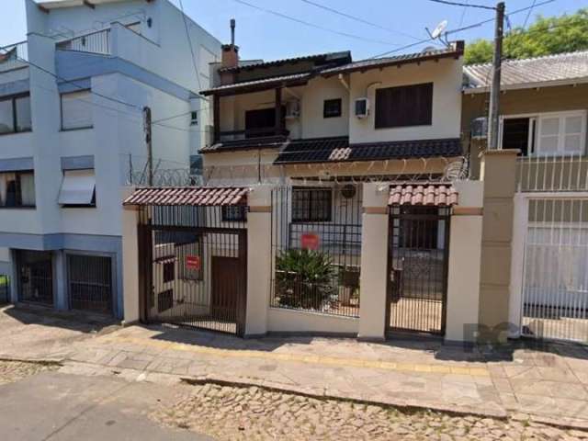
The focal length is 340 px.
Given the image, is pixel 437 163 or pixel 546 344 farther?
pixel 437 163

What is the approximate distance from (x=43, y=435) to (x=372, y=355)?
460cm

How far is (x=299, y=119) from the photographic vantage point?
1349 cm

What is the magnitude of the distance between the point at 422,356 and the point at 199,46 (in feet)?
57.8

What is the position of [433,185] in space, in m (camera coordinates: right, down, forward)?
(2.43, -0.62, 5.88)

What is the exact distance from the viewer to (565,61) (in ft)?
37.5

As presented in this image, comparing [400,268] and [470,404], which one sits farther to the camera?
[400,268]

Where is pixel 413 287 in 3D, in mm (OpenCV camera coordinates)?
(2324, 1291, 6539)

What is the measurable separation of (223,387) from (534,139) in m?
10.6

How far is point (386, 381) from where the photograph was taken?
471 centimetres

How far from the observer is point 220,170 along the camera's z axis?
13477 millimetres

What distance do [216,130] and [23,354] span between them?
9.72 metres

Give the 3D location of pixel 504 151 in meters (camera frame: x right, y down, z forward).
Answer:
(3.44, -1.13, 5.50)

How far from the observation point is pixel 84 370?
19.1 ft

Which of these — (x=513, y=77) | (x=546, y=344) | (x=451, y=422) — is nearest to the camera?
(x=451, y=422)

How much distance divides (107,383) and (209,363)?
154 cm

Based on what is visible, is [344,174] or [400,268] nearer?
[400,268]

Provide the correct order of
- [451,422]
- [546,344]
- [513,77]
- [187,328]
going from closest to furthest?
[451,422], [546,344], [187,328], [513,77]

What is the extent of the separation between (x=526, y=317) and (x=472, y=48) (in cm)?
2021

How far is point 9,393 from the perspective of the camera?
5008 mm

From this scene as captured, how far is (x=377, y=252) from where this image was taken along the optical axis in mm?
6137

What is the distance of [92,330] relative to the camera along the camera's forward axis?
11555 mm

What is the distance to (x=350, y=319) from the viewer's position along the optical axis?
648cm
